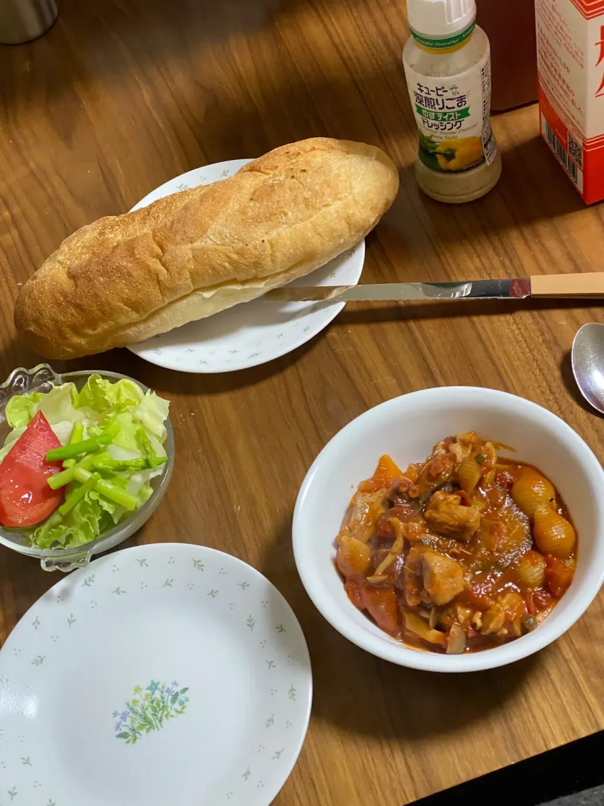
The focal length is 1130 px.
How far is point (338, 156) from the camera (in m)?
0.74
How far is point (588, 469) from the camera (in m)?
0.60
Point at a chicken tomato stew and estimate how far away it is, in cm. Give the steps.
Location: (457, 547)
Opposite edges: (336, 555), (576, 541)
Span in the image = √((576 − 336)² + (555 − 541)²) = 240 px
Real span ≈ 13.3 cm
Depth = focal length × real span ÷ span in the image = 1130 × 13.3 ÷ 240 = 62.6 cm
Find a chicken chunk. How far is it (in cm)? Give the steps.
Location: (452, 516)
Opposite edges: (428, 502), (476, 529)
Span in the image = √((476 − 428)² + (529 − 502)²) = 55 px
Real span ≈ 3.0 cm
Depth = focal length × real span ÷ span in the image = 1130 × 3.0 ÷ 55 = 61.6 cm
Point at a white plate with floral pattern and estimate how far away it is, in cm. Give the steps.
Location: (246, 319)
Opposite edges: (145, 359), (364, 244)
Span in the image = √((364 − 145)² + (359 − 244)²) = 247 px
Real span ≈ 16.5 cm
Depth = focal length × real span ÷ span in the image = 1130 × 16.5 ÷ 247 = 75.5 cm
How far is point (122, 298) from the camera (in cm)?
72.7
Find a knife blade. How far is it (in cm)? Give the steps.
Location: (402, 291)
Opposite edges: (262, 298), (528, 288)
Span in the image = √((528 − 262)² + (298 − 288)²) = 266 px
Real span ≈ 17.3 cm
Depth = focal length × real span ÷ span in the image = 1130 × 17.3 ÷ 266 = 73.5 cm
